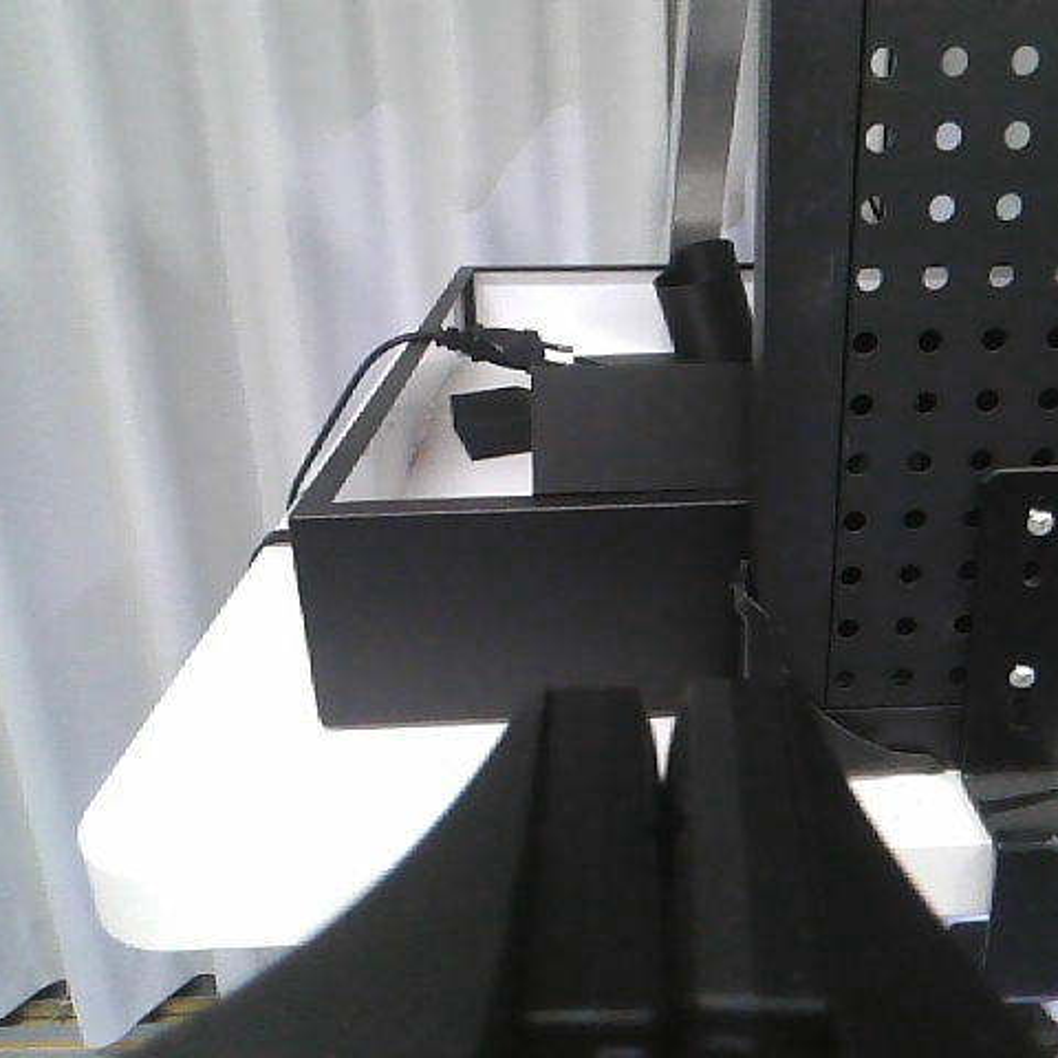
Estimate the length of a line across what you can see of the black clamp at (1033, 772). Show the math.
Real size ≈ 14.7 cm
Edges: (1023, 471), (1041, 1000)
Apparent size = √((1041 − 1023)² + (1000 − 471)²) = 529 px
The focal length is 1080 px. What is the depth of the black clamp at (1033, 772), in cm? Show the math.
Distance from the camera = focal length × real size ÷ apparent size = 1080 × 14.7 ÷ 529 = 30.0 cm
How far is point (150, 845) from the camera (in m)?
0.294
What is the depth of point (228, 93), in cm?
93.5
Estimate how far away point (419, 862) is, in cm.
7.9
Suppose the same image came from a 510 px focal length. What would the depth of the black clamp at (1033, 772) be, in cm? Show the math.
Distance from the camera = focal length × real size ÷ apparent size = 510 × 14.7 ÷ 529 = 14.2 cm
